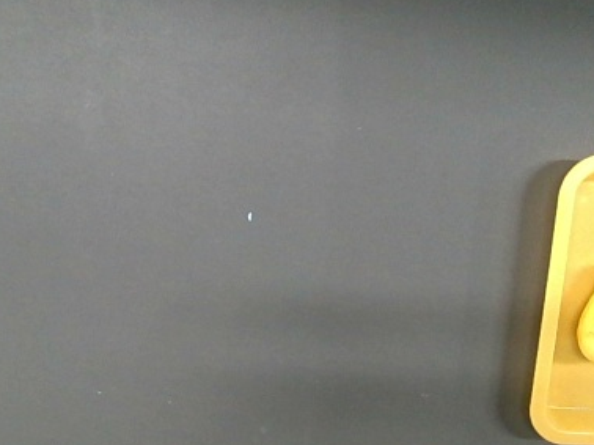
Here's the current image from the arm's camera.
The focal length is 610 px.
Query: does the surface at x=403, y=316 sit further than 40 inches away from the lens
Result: no
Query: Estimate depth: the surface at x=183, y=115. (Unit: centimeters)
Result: The depth is 53.6 centimeters.
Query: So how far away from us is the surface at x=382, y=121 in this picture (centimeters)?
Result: The camera is 55.2 centimeters from the surface at x=382, y=121.
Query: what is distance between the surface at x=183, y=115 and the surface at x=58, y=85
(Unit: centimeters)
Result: Around 11.1 centimeters.
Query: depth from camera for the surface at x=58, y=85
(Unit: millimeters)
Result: Approximately 524 millimeters.
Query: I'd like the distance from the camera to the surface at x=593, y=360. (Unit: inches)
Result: Roughly 22.0 inches.
